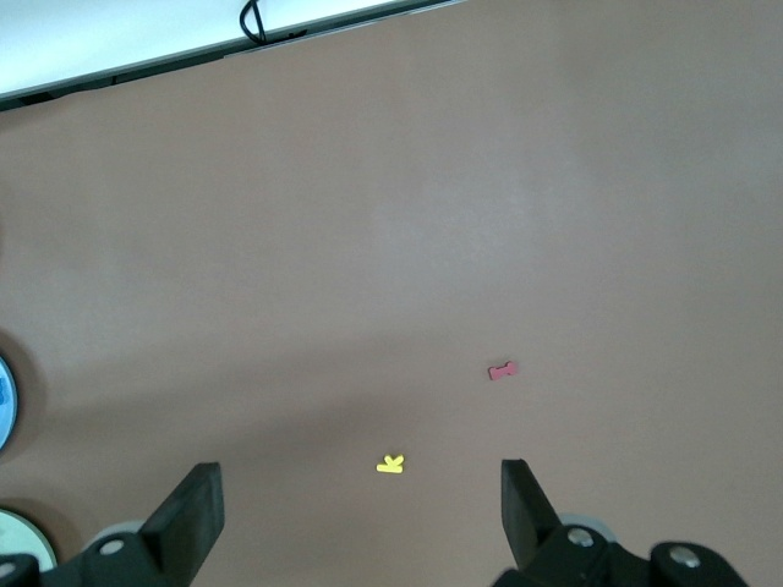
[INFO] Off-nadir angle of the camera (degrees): 3
